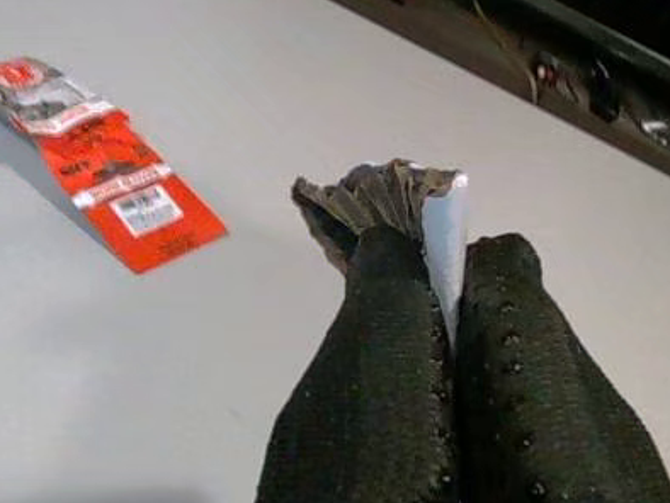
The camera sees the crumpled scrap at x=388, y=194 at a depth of 9.4 cm.
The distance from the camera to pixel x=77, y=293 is 26.3 cm.
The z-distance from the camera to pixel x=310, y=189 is 11.5 cm.
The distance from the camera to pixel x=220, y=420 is 24.5 cm.
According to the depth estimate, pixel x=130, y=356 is 25.2 cm from the camera.
